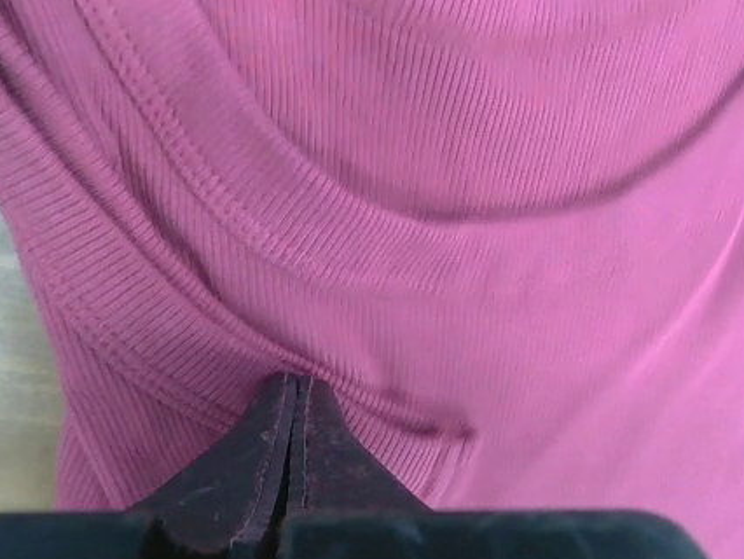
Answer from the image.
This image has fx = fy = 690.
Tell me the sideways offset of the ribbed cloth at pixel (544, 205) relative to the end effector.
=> 56 millimeters right
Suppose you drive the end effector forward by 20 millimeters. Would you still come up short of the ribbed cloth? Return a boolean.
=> true
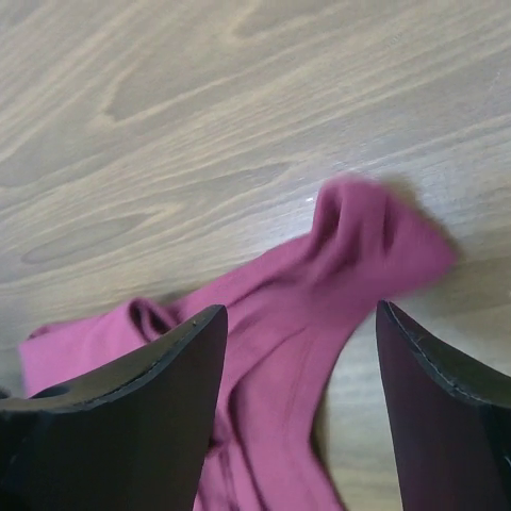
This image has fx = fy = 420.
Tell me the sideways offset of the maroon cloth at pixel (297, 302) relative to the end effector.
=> 3 millimeters left
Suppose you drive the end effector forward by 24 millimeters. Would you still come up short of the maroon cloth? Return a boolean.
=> true
